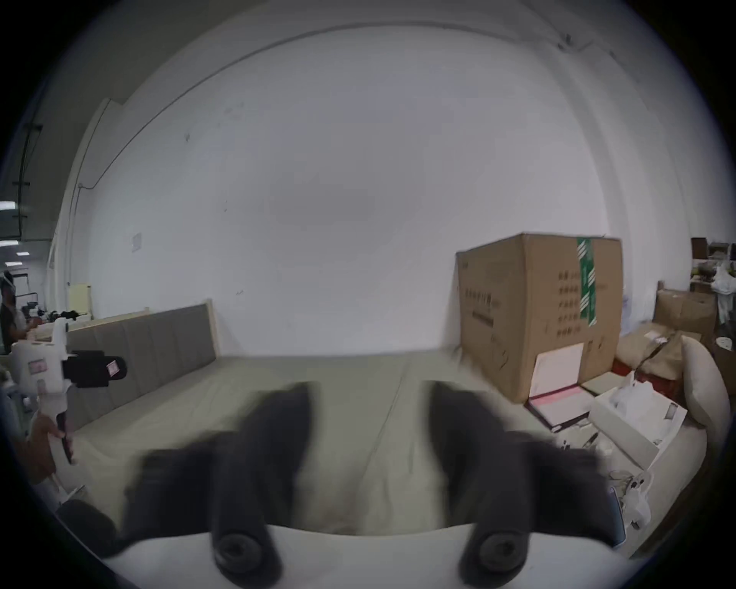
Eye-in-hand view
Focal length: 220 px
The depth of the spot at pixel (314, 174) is 110cm.
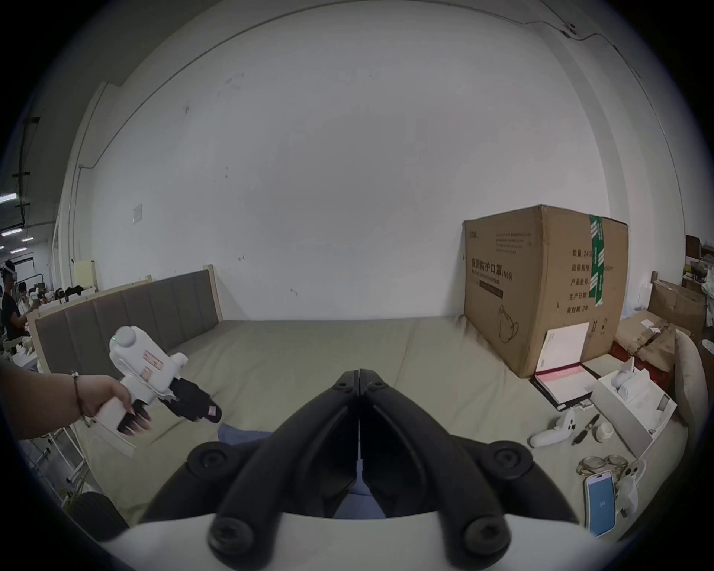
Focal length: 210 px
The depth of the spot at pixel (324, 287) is 113cm.
